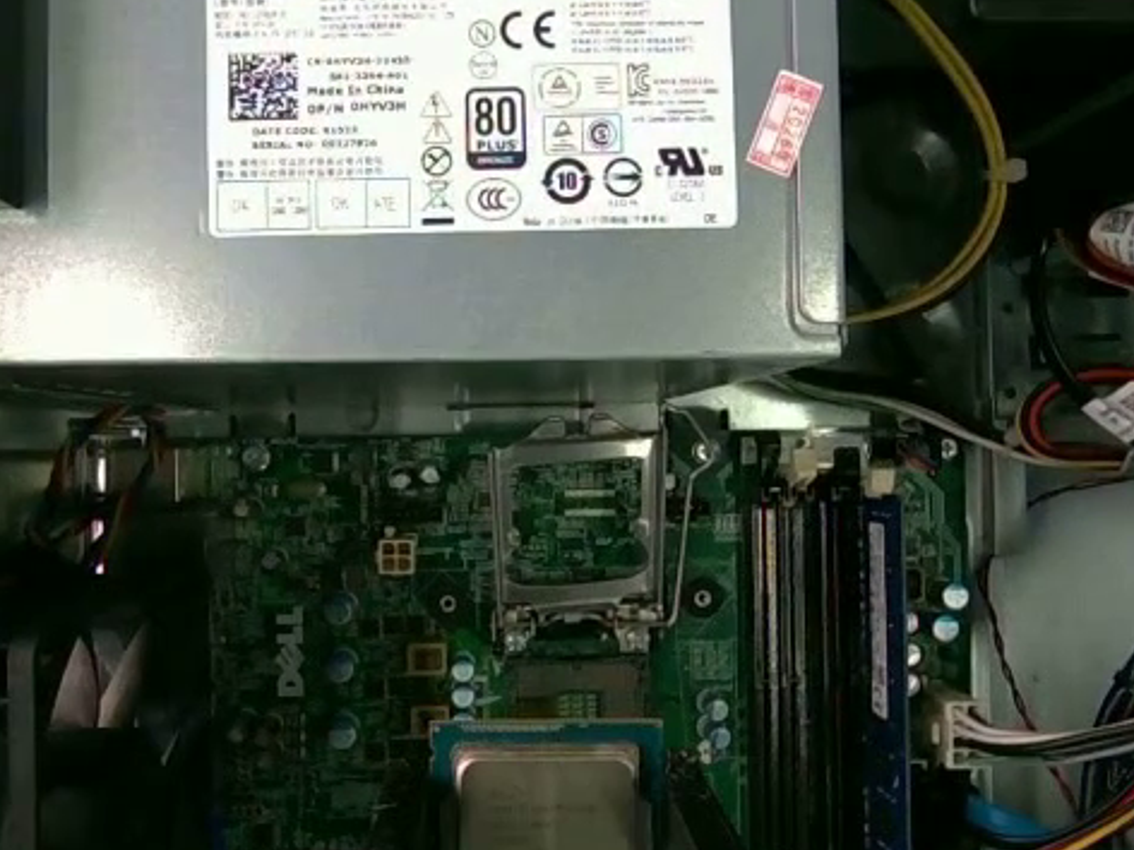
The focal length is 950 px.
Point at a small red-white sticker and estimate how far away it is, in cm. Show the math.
Position in the image: (794, 97)
Opposite edges: (766, 170), (803, 79)
Span in pixels = √((803 − 766)² + (170 − 79)²) = 98 px
Real span ≈ 1.5 cm
Depth = focal length × real span ÷ span in pixels = 950 × 1.5 ÷ 98 = 14.5 cm
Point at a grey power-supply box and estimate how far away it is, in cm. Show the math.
Position in the image: (414, 126)
Opposite edges: (37, 126), (837, 126)
Span in pixels = 837 − 37 = 800 px
Real span ≈ 11.8 cm
Depth = focal length × real span ÷ span in pixels = 950 × 11.8 ÷ 800 = 14.0 cm
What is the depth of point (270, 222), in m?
0.139
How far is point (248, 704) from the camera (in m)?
0.278
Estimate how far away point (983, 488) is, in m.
0.294
